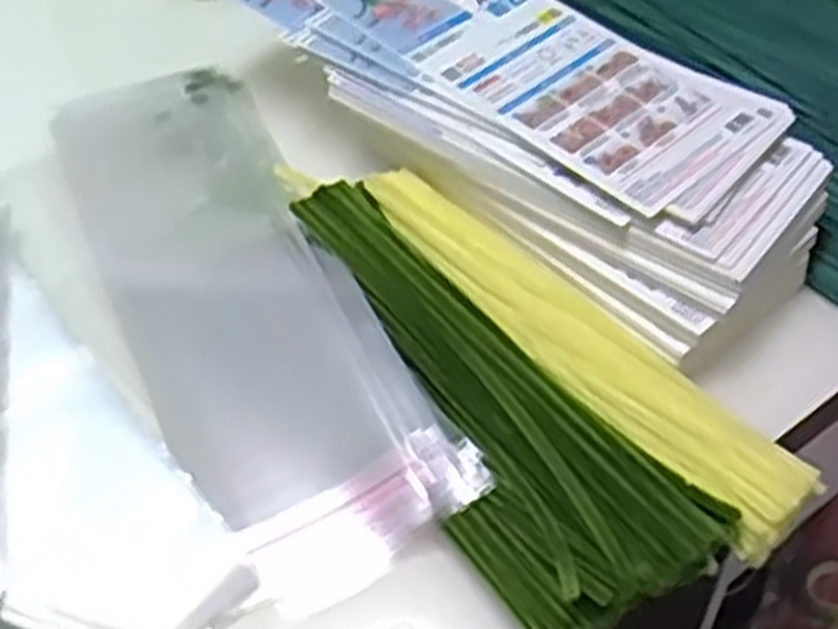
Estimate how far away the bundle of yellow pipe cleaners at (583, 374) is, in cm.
56.9
